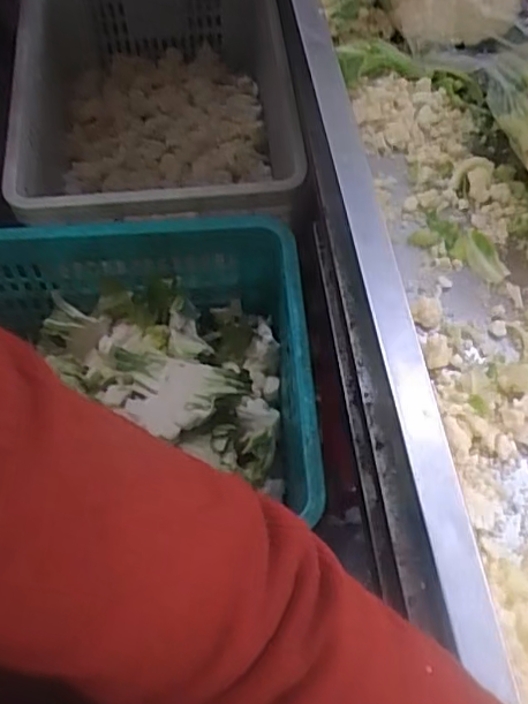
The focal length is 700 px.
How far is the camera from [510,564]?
48.2 centimetres

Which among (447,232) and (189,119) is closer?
(447,232)

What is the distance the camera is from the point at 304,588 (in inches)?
11.60

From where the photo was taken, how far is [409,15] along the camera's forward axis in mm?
716

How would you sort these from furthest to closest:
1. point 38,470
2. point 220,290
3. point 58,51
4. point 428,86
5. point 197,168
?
point 58,51 > point 197,168 > point 220,290 > point 428,86 > point 38,470

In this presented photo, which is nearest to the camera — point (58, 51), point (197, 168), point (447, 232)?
point (447, 232)

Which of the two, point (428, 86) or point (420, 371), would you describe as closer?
point (420, 371)

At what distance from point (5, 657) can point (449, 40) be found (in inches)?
24.81

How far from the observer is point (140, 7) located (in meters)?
1.10

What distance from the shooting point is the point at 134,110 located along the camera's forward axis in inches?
43.41

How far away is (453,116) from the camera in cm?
68.2

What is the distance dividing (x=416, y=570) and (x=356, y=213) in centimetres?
26.6

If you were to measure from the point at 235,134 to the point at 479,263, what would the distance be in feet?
1.77

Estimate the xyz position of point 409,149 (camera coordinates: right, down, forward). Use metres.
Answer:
(0.137, -0.190, 0.652)

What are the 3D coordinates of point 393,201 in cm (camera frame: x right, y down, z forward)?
(11.7, -13.7, 63.2)

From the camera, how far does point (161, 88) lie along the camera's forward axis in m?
1.12

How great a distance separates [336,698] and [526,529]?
26.5 cm

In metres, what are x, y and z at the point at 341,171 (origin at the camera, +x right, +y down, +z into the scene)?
(0.062, -0.144, 0.553)

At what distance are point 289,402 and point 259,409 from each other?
0.05 m

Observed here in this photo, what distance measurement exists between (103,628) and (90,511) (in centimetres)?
4.2

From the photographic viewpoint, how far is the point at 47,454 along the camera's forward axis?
0.693ft

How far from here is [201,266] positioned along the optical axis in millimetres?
806

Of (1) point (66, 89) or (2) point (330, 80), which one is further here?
(1) point (66, 89)
